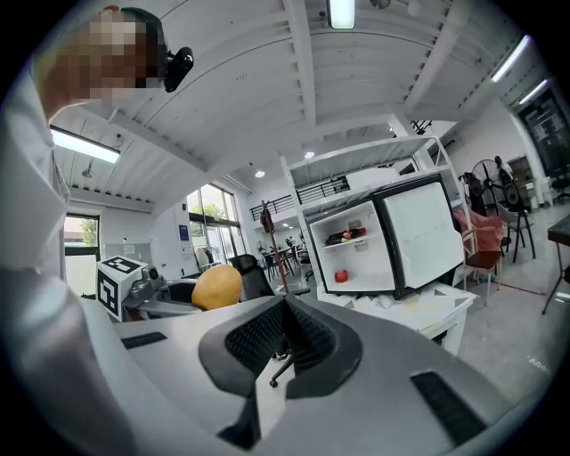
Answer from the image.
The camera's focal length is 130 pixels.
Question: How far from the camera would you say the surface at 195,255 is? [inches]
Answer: about 132.2 in

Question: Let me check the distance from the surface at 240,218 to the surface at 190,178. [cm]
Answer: about 435.1 cm

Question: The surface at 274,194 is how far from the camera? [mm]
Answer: about 6707 mm

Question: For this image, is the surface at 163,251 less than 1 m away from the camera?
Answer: no

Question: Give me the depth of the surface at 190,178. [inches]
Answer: about 82.0 in

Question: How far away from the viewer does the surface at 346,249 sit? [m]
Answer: about 0.844 m

